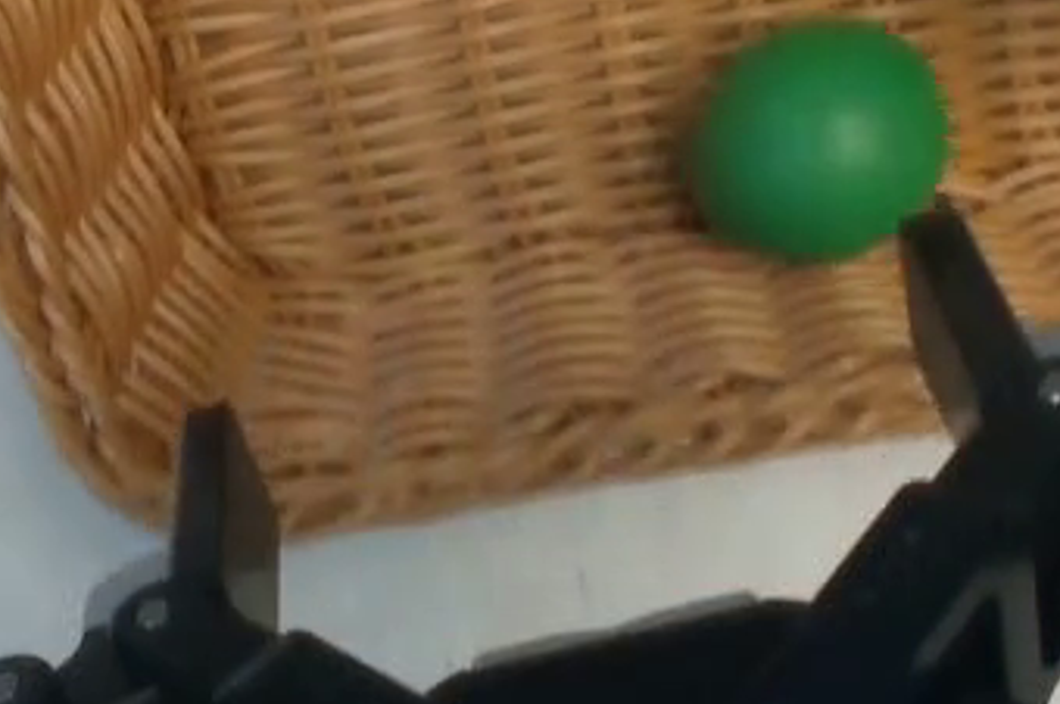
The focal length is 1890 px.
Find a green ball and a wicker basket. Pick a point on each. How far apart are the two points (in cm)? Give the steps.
Green ball: pixel (824, 132), depth ~ 33.6 cm
Wicker basket: pixel (313, 113), depth ~ 36.5 cm
Gap across the image ~ 9.1 cm
Depth gap = 36.5 - 33.6 = 2.9 cm
Distance = sqrt(gap across the image**2 + depth gap**2) = sqrt(9.1**2 + 2.9**2) = 9.6 cm
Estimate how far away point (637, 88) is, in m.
0.36
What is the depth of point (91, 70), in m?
0.35
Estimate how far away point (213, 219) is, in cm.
37.8
